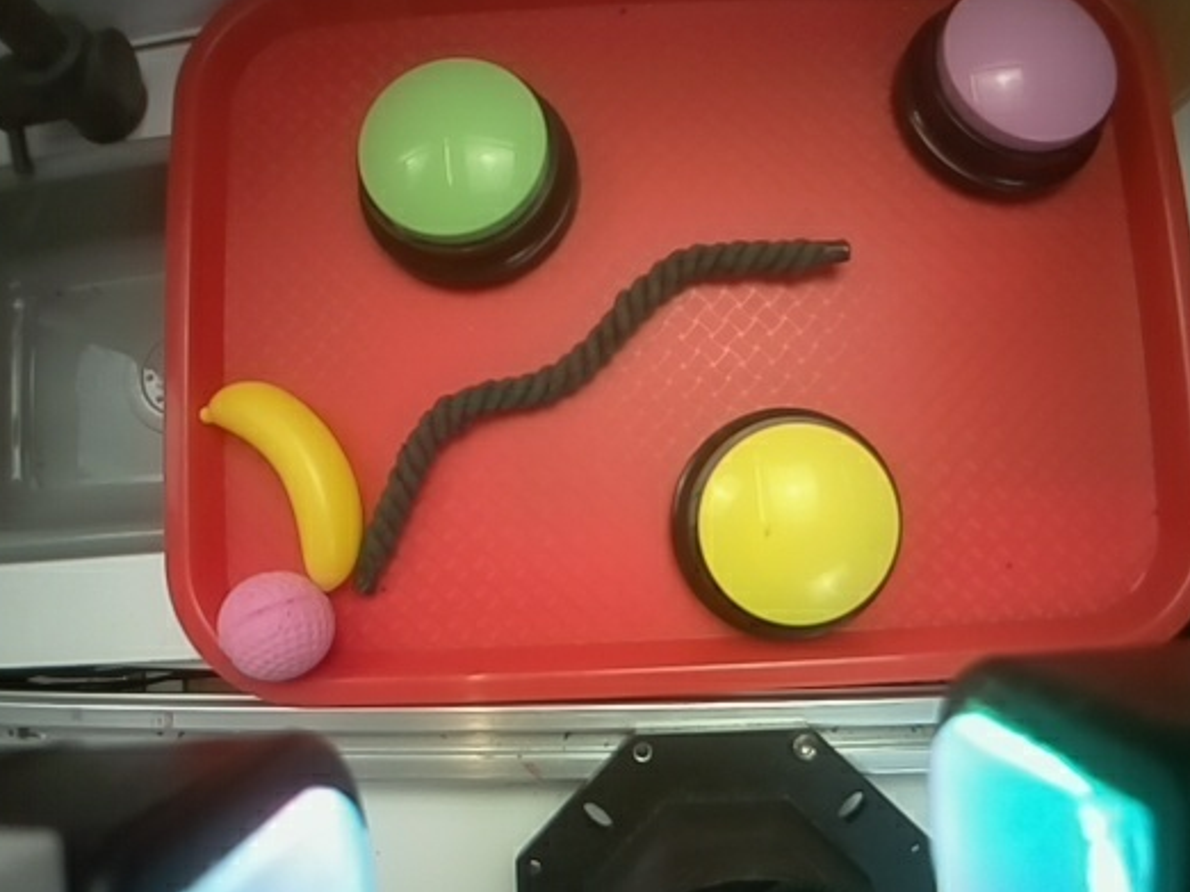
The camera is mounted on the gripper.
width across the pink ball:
0.041 m
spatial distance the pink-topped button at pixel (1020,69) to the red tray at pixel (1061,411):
0.133 m
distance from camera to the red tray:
0.302 m
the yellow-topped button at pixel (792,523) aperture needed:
0.078 m
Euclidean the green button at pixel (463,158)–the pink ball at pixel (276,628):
0.182 m
